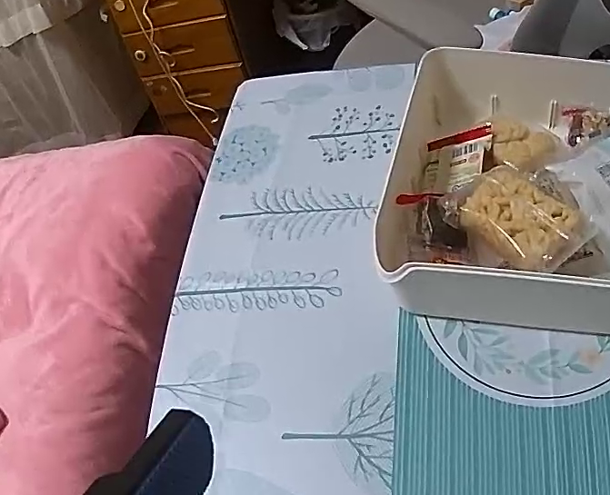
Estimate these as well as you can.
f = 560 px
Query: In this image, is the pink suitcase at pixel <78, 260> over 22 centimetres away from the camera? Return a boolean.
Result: Not in frame
Query: Point to a yellow puffed-rice cake.
Result: <522, 215>
Query: Is it the case that the blue-and-white leaf-print cloth at pixel <281, 370> lies farther from the camera than the spot at pixel <581, 462>? Return a boolean.
Result: True
